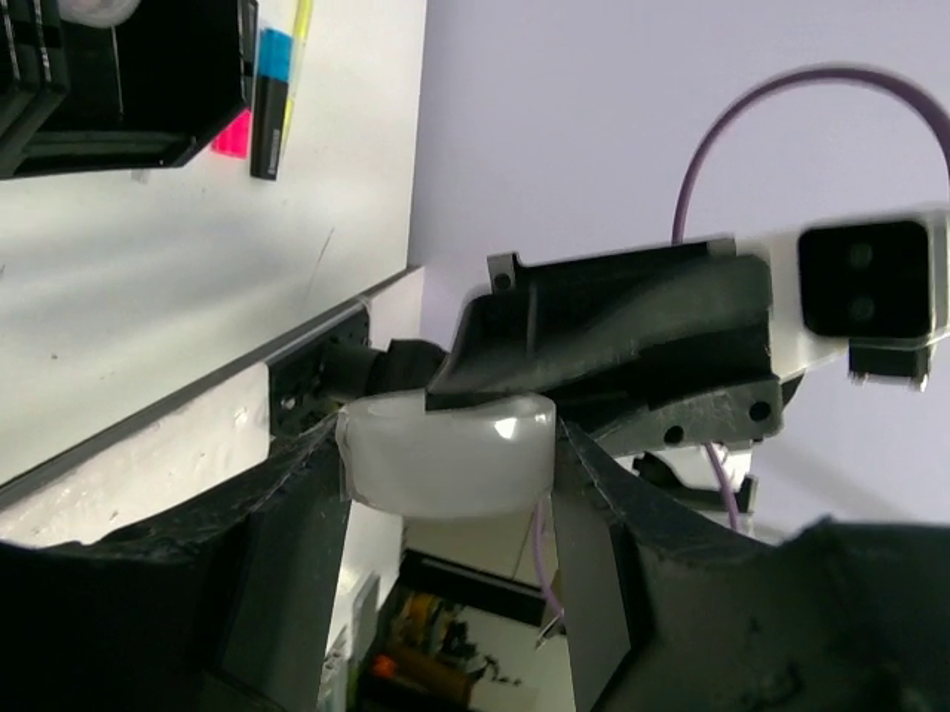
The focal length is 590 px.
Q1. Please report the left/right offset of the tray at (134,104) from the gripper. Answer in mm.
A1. 182 millimeters left, more or less.

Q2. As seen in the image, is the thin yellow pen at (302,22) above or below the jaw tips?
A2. The thin yellow pen at (302,22) appears above the jaw tips in the image.

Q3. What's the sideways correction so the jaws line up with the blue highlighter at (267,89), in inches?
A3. Roughly 5.8 inches left.

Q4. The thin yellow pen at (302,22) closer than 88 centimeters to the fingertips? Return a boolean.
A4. true

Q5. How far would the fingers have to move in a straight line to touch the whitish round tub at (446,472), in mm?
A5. Close to 31 millimeters.

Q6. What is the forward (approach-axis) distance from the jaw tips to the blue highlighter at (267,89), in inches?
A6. About 13.4 inches, forward only.

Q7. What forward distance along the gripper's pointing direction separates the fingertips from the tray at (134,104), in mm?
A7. Around 225 millimeters to go.

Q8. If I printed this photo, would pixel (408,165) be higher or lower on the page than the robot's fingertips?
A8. In the photo, pixel (408,165) appears higher than the robot's fingertips.

